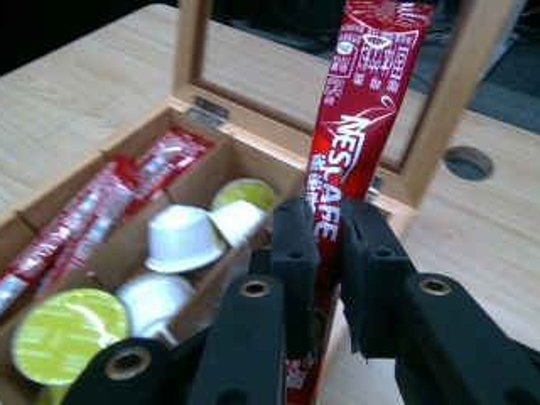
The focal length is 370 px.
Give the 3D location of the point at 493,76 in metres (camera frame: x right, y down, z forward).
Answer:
(0.967, -0.544, 1.519)

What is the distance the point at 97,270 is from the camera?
9.24 inches

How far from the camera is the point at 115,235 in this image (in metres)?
0.238

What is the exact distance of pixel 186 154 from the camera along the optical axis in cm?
30.0

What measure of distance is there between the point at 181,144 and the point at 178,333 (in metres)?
0.163

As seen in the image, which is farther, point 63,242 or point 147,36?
point 147,36

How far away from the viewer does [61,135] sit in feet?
1.362

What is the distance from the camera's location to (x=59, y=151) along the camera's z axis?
0.399m

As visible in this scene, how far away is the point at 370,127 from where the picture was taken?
0.310 feet

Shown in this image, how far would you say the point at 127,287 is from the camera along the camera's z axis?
229 mm

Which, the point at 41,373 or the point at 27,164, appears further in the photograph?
the point at 27,164

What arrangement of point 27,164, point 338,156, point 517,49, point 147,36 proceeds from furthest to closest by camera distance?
1. point 517,49
2. point 147,36
3. point 27,164
4. point 338,156

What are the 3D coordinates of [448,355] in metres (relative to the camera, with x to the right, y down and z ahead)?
(0.025, 0.022, 0.051)

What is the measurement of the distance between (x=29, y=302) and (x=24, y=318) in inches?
2.25

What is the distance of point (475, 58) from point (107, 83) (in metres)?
0.430

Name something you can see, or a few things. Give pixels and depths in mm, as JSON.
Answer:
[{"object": "coffee stick", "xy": [363, 108], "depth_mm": 94}]

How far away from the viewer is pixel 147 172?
11.54 inches

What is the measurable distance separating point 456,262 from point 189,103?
258mm
